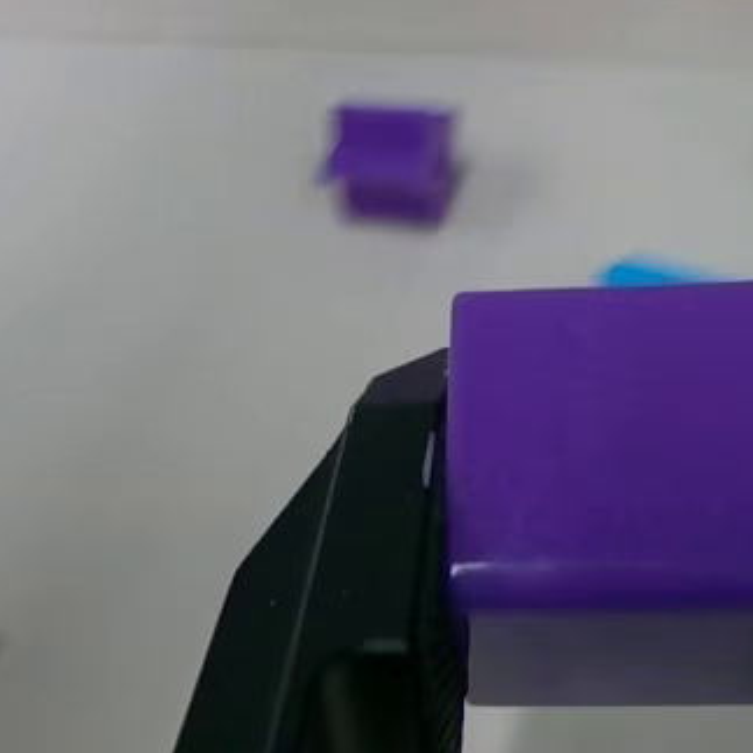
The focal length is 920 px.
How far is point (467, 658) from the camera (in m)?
0.072
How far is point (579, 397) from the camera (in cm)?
7.3
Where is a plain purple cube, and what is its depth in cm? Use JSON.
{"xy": [649, 553], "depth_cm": 6.5}
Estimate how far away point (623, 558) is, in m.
0.065
